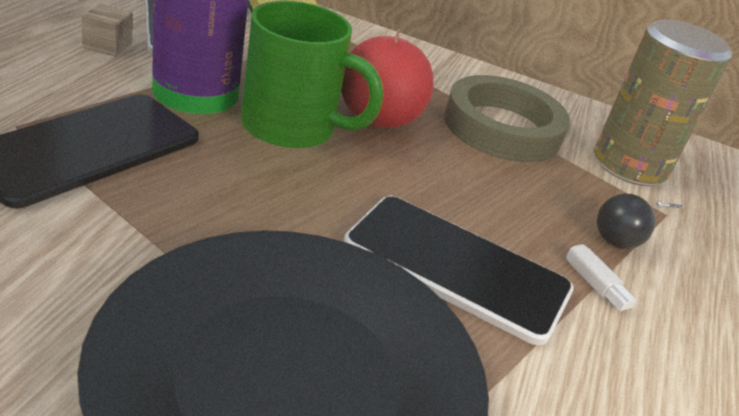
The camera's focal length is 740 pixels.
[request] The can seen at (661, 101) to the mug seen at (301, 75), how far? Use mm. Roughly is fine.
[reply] 277mm.
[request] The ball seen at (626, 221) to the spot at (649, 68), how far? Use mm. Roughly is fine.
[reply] 135mm.
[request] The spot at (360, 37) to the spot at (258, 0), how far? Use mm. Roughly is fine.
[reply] 108mm.
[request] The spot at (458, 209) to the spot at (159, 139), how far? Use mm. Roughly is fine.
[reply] 218mm.
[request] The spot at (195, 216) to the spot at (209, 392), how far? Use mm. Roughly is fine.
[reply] 144mm.
